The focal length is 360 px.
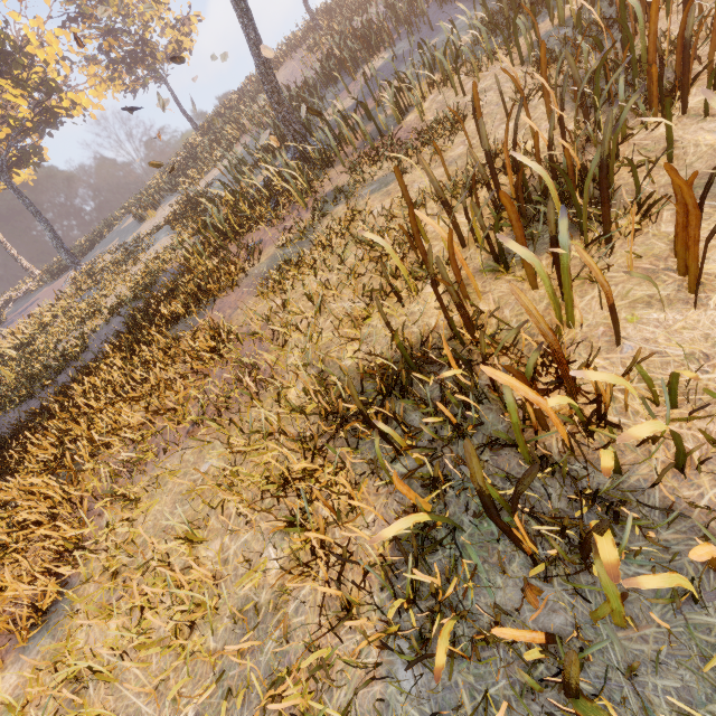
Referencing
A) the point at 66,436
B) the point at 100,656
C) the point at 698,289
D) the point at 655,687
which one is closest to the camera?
the point at 655,687

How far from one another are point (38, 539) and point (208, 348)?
3766mm

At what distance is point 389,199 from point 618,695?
680cm

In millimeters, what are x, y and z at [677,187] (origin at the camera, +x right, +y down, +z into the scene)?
(1983, -1059, 2223)

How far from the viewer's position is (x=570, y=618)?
1.92 metres

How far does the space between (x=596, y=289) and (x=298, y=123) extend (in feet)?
37.4

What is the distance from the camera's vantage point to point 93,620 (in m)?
3.57

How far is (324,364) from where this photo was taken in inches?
174

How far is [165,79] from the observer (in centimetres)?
3167

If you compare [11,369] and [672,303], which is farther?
[11,369]

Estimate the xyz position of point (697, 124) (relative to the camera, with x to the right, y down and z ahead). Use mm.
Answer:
(3520, -2418, 3711)

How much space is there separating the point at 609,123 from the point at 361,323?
2936 millimetres

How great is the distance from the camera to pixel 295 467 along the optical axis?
333 cm

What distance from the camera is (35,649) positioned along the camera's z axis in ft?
13.2

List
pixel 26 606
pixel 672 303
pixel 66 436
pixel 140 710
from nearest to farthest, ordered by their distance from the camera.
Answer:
pixel 672 303
pixel 140 710
pixel 26 606
pixel 66 436

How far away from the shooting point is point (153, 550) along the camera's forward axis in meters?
3.82

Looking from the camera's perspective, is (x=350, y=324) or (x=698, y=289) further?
(x=350, y=324)

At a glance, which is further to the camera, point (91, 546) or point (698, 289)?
point (91, 546)

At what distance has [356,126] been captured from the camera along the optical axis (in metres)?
11.1

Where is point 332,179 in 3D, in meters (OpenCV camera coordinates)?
(-0.65, -4.60, 9.23)

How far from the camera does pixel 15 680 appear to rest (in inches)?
149

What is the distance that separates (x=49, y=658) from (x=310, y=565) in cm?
340

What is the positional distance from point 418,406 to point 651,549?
180 centimetres
